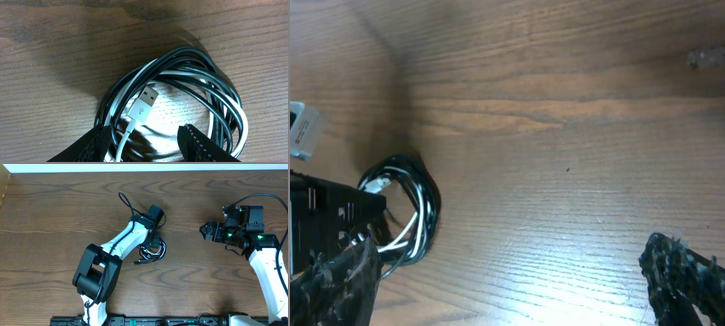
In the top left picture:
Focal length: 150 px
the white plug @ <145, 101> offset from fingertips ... right by 0.1 cm; up by 1.5 cm; forward by 1.4 cm
